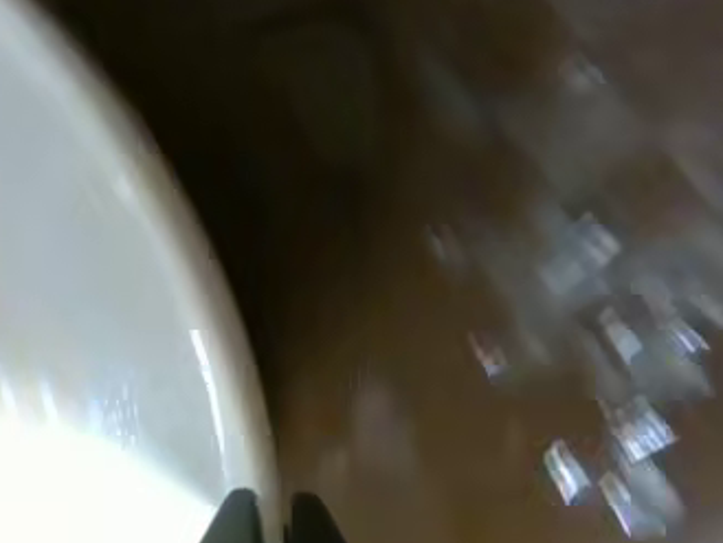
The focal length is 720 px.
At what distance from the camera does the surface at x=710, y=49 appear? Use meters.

Looks like 0.092 m.

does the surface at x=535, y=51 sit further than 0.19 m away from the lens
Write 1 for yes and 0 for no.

0

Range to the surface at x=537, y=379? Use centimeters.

Approximately 10.9 cm.

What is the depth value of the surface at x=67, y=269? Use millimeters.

95 mm, roughly.

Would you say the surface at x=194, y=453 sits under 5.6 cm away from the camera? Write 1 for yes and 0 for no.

0

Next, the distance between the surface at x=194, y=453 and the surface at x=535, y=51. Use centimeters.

~7.1 cm

